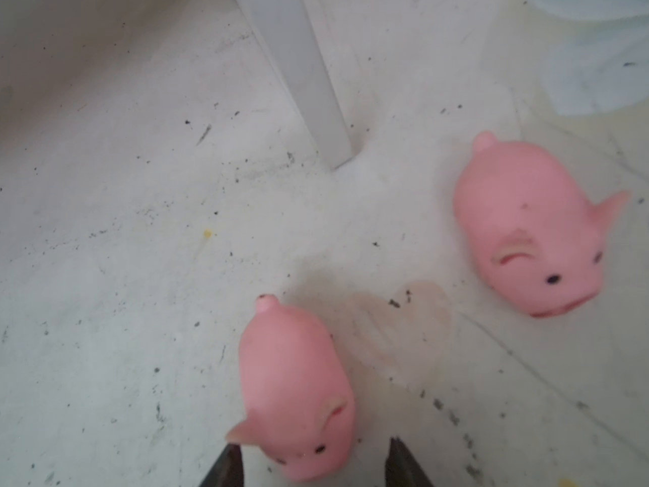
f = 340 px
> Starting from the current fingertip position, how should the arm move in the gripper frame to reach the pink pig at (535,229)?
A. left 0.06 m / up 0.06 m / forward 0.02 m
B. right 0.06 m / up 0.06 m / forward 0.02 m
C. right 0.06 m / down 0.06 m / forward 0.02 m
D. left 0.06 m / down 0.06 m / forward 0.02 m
B
